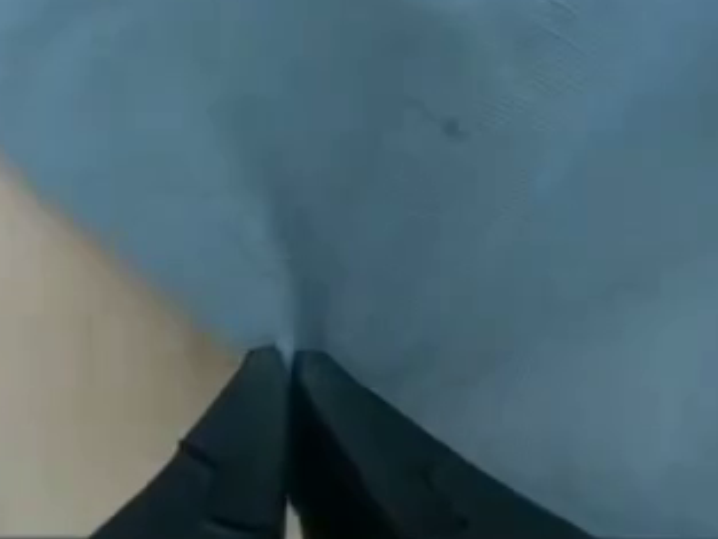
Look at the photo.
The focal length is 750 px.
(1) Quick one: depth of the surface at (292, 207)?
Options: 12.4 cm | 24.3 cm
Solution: 12.4 cm
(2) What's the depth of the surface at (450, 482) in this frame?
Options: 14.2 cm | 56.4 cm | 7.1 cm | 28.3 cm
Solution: 7.1 cm
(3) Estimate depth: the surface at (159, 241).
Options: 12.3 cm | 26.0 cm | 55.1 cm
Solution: 12.3 cm
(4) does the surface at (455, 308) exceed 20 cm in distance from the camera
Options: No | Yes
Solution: No
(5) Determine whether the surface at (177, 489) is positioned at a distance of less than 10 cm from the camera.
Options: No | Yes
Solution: Yes
